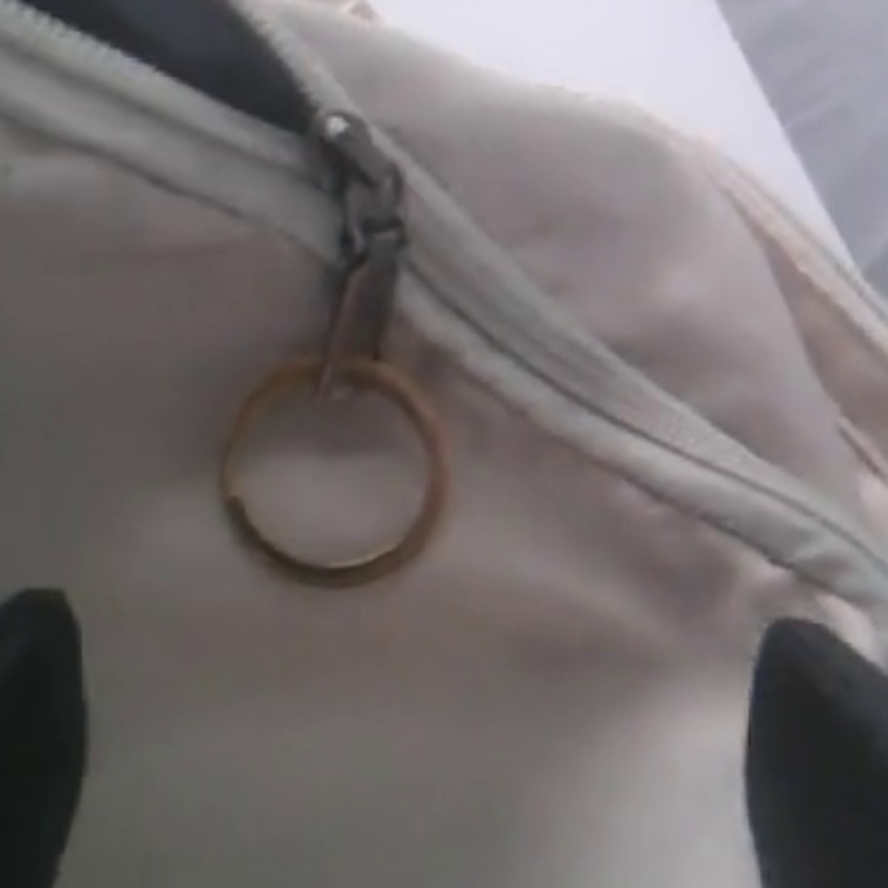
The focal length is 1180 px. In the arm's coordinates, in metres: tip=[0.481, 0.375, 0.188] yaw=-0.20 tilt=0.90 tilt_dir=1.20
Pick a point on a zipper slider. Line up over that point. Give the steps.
Zipper slider: pixel (354, 179)
Going straight down, the gripper lands at: (357, 764)
Gap right in the picture ≈ -0.010 m
Gap up in the picture ≈ 0.056 m
Picture right, in the arm's axes = (cos(yaw), sin(yaw)) = (cos(-0.20), sin(-0.20)) = (0.980, -0.199)
Picture up, in the arm's axes = (-sin(yaw), cos(yaw)) = (0.199, 0.980)
Move = gap right × picture right + gap up × picture up = -0.010 × (0.980, -0.199) + 0.056 × (0.199, 0.980) = (0.001, 0.057) m
Goal = tip + move = (0.481, 0.375) + (0.001, 0.057) = (0.482, 0.432) m
Distance to move = √(0.001² + 0.057²) = 0.057 m
Lined up before the move (within 0.02 m)? 0.057 ≥ 0.02, so no
